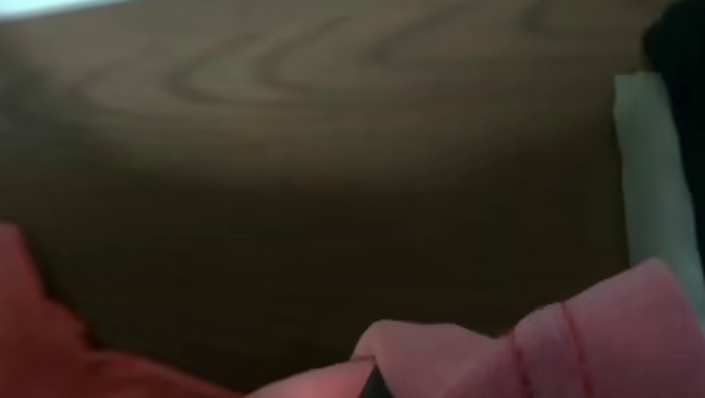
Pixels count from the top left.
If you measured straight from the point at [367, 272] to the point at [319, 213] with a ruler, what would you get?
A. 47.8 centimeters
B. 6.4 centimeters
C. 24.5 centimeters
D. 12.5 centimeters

B

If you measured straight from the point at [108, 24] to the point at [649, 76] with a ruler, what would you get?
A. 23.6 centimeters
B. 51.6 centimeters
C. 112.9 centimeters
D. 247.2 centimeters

B

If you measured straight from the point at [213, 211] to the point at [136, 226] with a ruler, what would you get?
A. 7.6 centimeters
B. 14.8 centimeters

A

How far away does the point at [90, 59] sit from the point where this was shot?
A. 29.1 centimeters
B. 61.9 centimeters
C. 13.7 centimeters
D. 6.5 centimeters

B

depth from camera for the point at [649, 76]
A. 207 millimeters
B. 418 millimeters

B

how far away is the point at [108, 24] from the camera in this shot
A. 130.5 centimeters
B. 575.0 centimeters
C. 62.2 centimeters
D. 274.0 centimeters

C

